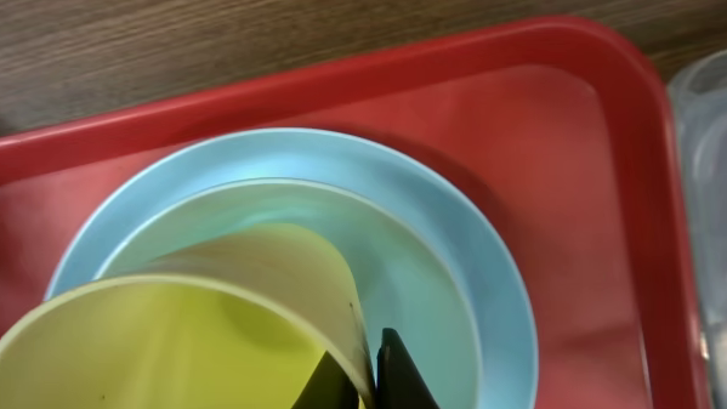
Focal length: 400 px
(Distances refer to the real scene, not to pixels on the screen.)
From pixel (x=321, y=92) to pixel (x=608, y=38) it is 11 cm.
Relative to the camera, pixel (x=265, y=191) sits at a depth of 15 cm.
The real-world distance between pixel (x=265, y=191) and pixel (x=300, y=80) is approximately 4 cm.
In this image, the depth of pixel (x=608, y=38) is roughly 14 cm.
As far as I can tell, pixel (x=321, y=92) is 15 cm from the camera.
Pixel (x=20, y=137) appears at a camera distance of 14 cm.
Pixel (x=567, y=216) and pixel (x=634, y=323) are 6 cm apart.
